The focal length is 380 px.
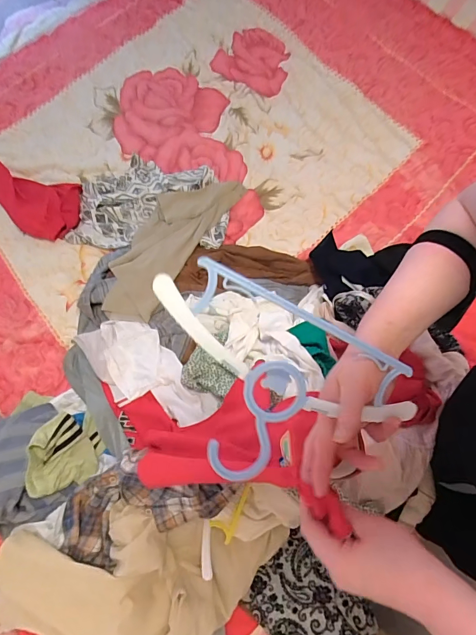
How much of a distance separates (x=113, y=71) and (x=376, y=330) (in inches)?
48.30

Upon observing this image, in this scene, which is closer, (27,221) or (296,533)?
(296,533)

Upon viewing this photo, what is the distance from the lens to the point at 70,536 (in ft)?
2.23

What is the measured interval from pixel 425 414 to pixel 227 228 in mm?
646

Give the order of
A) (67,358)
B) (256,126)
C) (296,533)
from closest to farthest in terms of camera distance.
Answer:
1. (296,533)
2. (67,358)
3. (256,126)

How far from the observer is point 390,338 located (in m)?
0.38

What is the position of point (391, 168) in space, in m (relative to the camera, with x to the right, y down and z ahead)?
(0.424, -0.409, 1.000)

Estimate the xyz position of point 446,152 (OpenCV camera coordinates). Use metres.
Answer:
(0.577, -0.454, 0.997)

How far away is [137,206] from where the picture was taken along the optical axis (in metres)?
1.03

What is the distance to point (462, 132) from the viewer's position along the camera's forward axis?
3.306 feet

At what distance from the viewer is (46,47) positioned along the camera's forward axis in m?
1.18

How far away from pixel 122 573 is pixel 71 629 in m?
0.12

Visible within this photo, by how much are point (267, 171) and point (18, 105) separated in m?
0.77

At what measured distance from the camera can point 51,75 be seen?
1.19 metres

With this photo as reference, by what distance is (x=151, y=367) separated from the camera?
2.780 ft

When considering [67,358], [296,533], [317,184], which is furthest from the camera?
[317,184]

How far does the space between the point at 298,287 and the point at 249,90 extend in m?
0.62

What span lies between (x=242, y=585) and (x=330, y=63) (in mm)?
1355

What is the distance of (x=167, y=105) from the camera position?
44.55 inches

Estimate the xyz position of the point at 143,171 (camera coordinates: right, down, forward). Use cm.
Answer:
(-25.4, -40.0, 104.7)

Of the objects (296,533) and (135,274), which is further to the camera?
(135,274)

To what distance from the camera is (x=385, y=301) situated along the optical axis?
391mm

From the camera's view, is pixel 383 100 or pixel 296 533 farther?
pixel 383 100
